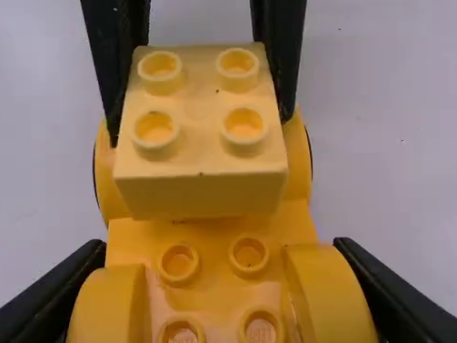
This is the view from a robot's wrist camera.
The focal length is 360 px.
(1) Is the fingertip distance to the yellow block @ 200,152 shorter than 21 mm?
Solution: no
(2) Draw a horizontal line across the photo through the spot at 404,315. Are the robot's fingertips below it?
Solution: no
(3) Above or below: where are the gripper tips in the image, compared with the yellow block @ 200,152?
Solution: below
